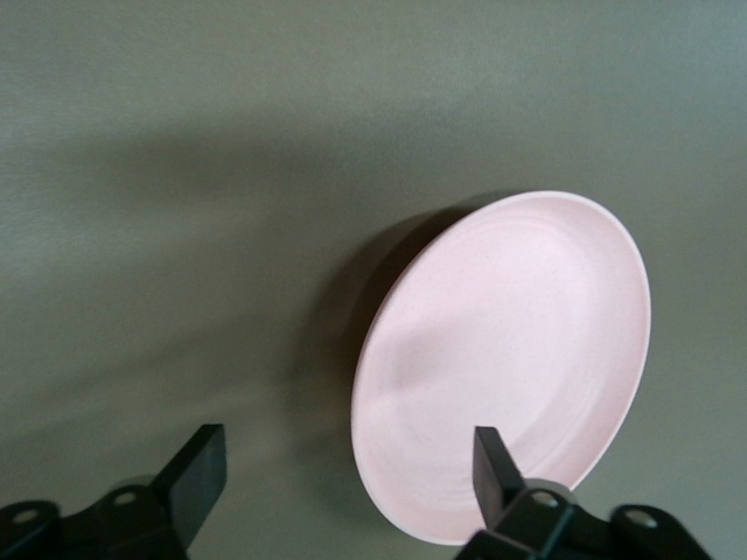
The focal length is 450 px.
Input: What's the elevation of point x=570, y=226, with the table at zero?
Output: 1.6 centimeters
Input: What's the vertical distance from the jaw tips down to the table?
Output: 6.5 centimeters
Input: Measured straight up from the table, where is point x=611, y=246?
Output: 2.5 centimeters
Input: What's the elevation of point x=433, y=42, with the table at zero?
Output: 0.0 centimeters
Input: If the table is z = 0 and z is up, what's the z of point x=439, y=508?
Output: 1.6 centimeters
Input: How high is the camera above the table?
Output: 20.1 centimeters
